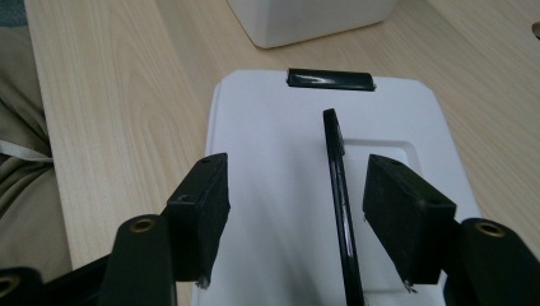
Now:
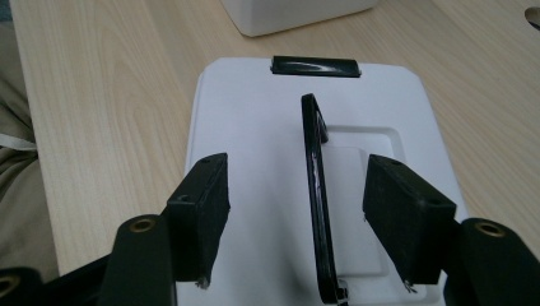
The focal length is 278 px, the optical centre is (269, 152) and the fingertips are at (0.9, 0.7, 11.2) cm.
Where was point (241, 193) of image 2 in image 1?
[254, 198]
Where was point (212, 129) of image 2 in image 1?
[228, 141]
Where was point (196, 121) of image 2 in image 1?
[214, 133]
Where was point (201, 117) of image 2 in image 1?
[219, 129]
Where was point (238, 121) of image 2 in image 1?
[255, 133]
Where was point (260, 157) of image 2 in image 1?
[277, 169]
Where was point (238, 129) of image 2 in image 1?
[255, 141]
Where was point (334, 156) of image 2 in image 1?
[352, 168]
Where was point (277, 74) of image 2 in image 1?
[293, 87]
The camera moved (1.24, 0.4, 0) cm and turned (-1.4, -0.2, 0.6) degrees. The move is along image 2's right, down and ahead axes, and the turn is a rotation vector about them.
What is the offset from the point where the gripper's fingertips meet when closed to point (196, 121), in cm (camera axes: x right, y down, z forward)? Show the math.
In image 1: (214, 133)
Lens distortion: small
Corrected for the turn = (214, 133) rotated by (1.4, 0.2, -0.6) degrees = (215, 127)
Disparity in x = 215 - 196 = 19 px
Pixels from centre = 215 - 269 = -54 px
Depth = (focal length * move right - pixels from centre * move ahead) / disparity = (278 * 1.24 - (-54) * 0) / 19 = (344.72 - 0) / 19 = 344.72 / 19 = 18.1 cm
Right of the camera = (x - centre x) * depth / focal length = (196 - 269) * 18.1 / 278 = -4.8 cm
Down from the camera = (y - centre y) * depth / focal length = (121 - 152) * 18.1 / 278 = -2.0 cm
Offset = (right, down, depth) - fingertips = (-4.8, -2.0, 18.1) - (0.9, 0.7, 11.2) = (-5.7, -2.7, 6.9) cm
Between the fingers? no
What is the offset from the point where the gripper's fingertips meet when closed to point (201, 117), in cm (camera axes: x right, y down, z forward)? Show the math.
In image 1: (219, 129)
Lens distortion: small
Corrected for the turn = (219, 129) rotated by (1.4, 0.2, -0.6) degrees = (220, 123)
Disparity in x = 220 - 201 = 19 px
Pixels from centre = 220 - 269 = -49 px
Depth = (focal length * move right - pixels from centre * move ahead) / disparity = (278 * 1.24 - (-49) * 0) / 19 = (344.72 - 0) / 19 = 344.72 / 19 = 18.1 cm
Right of the camera = (x - centre x) * depth / focal length = (201 - 269) * 18.1 / 278 = -4.4 cm
Down from the camera = (y - centre y) * depth / focal length = (117 - 152) * 18.1 / 278 = -2.3 cm
Offset = (right, down, depth) - fingertips = (-4.4, -2.3, 18.1) - (0.9, 0.7, 11.2) = (-5.3, -3.0, 6.9) cm
Between the fingers? no
